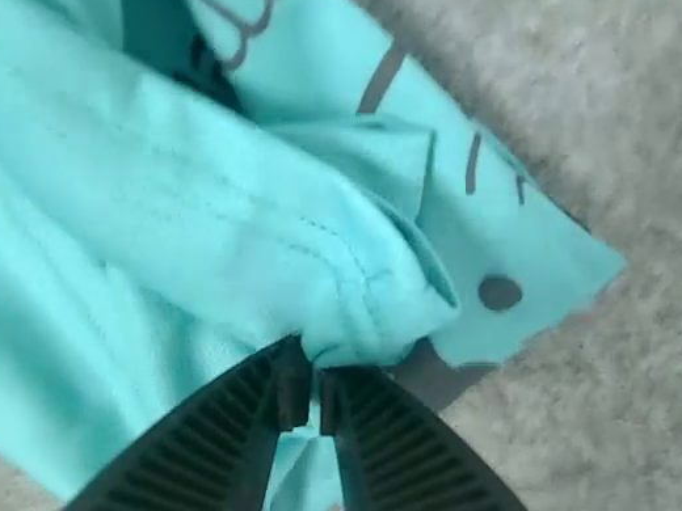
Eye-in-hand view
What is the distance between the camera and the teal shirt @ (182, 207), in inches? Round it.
Somewhere near 5 in.
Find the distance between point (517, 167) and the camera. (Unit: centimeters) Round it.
Depth: 14 cm.
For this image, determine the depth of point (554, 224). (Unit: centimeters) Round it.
Looks like 13 cm.
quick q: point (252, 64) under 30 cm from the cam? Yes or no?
yes
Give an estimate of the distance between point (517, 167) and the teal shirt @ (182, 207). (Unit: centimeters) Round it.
My estimate is 8 cm.
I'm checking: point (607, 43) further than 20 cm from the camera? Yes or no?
no
